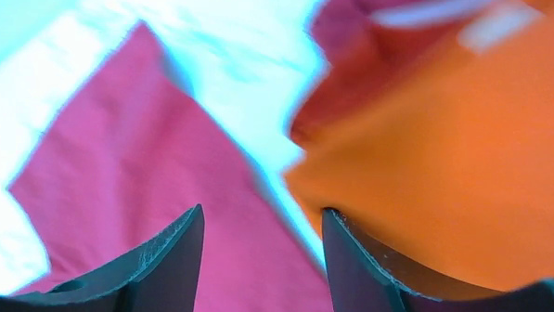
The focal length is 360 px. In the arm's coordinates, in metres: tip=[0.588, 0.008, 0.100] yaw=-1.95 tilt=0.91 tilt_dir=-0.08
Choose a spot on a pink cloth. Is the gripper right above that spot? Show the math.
Pink cloth: pixel (133, 153)
Spot straight below the gripper: (310, 198)
Error right in the picture ~ -0.136 m
Error up in the picture ~ 0.030 m
Picture right, in the arm's axes = (cos(yaw), sin(yaw)) = (cos(-1.95), sin(-1.95)) = (-0.370, -0.929)
Picture up, in the arm's axes = (-sin(yaw), cos(yaw)) = (0.929, -0.370)
Move = error right * picture right + error up * picture up = -0.136 * (-0.370, -0.929) + 0.030 * (0.929, -0.370) = (0.078, 0.115) m
New position = tip + move = (0.588, 0.008) + (0.078, 0.115) = (0.666, 0.123) m
Length of the move = sqrt(0.078**2 + 0.115**2) = 0.139 m
Lined up (within 0.02 m)? 0.139 >= 0.02, so no
